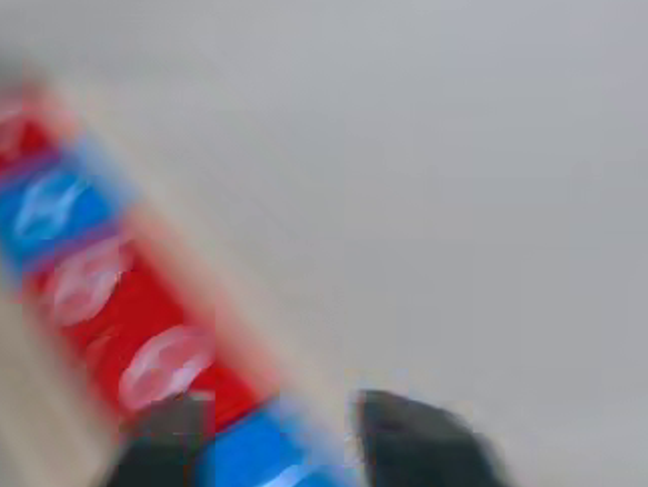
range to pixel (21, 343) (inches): 6
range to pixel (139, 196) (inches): 7
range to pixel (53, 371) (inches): 6
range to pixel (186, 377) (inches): 6
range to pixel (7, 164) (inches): 7
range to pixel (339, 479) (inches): 5
